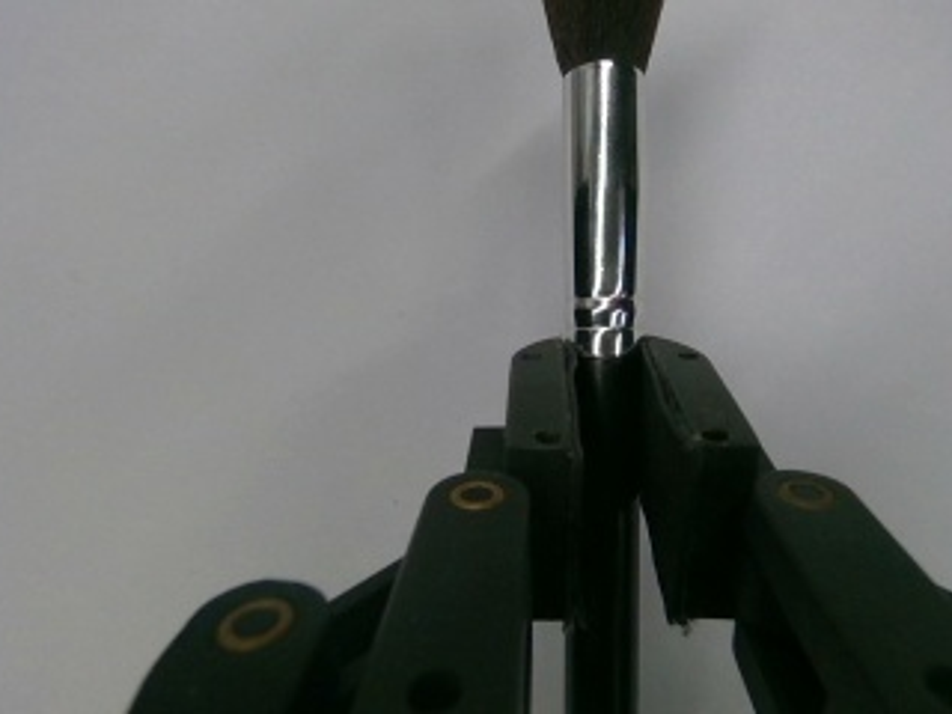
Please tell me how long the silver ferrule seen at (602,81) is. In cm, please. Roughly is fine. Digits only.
4
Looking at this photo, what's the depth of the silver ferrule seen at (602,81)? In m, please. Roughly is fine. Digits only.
0.09
